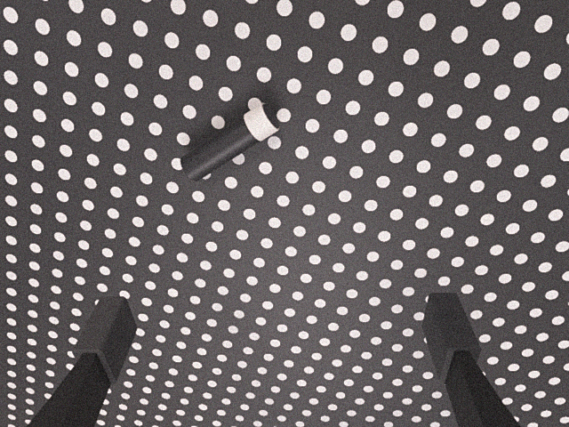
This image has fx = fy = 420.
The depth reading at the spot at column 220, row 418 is 12.5 inches.
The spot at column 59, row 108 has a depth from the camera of 8.1 inches.
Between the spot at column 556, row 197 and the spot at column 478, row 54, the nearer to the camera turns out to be the spot at column 478, row 54.
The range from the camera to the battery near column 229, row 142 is 7.5 inches.
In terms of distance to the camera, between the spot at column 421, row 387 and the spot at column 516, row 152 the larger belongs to the spot at column 421, row 387.
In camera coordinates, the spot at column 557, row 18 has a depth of 6.6 inches.
